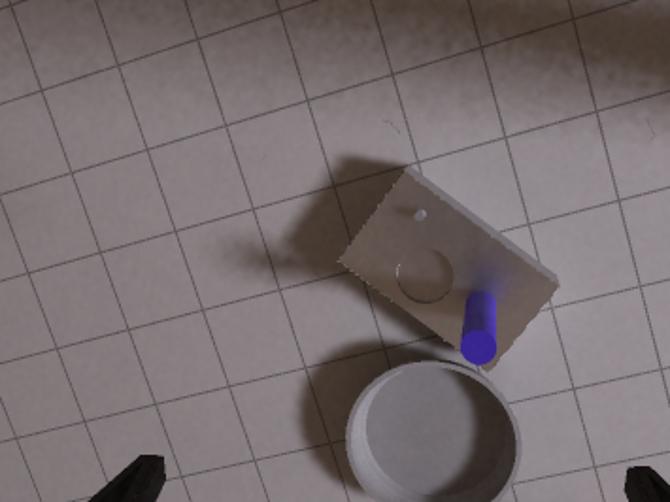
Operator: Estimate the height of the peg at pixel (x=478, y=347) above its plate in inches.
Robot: ~2.1 in
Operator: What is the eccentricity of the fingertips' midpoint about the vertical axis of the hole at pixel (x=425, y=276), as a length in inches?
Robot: ~0.4 in
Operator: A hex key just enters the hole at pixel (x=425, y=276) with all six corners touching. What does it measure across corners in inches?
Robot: ~1.0 in
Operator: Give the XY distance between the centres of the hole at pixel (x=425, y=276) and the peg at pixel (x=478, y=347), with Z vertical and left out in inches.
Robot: ~1.1 in
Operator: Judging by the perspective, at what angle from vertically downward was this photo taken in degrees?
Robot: ~18°
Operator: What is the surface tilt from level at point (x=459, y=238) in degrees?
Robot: ~0°
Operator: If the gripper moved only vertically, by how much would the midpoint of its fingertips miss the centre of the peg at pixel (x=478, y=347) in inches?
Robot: ~0.7 in
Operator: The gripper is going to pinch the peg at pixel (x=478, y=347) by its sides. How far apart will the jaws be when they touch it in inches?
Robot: ~0.5 in
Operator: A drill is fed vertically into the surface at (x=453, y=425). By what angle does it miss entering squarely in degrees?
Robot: ~0°
